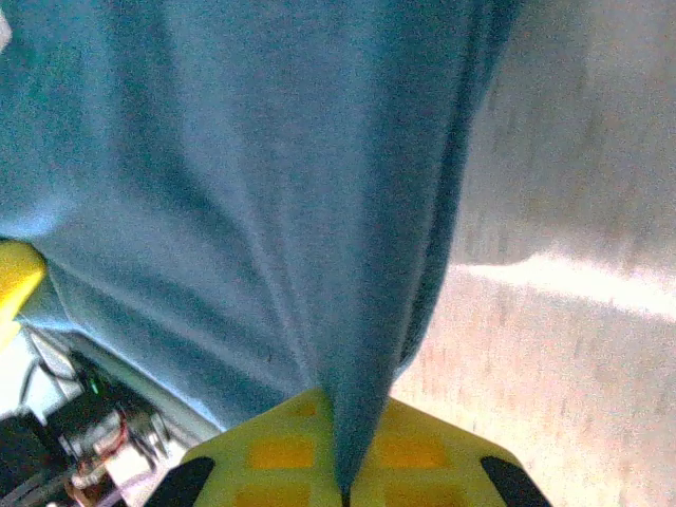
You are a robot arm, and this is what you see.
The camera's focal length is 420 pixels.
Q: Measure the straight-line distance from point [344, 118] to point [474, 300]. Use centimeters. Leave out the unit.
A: 7.0
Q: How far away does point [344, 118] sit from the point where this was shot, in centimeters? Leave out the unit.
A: 10.6
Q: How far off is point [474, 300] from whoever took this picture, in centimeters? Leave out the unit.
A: 13.3
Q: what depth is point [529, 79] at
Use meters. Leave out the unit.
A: 0.095
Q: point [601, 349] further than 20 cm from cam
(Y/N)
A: N
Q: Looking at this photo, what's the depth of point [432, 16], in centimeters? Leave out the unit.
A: 8.7
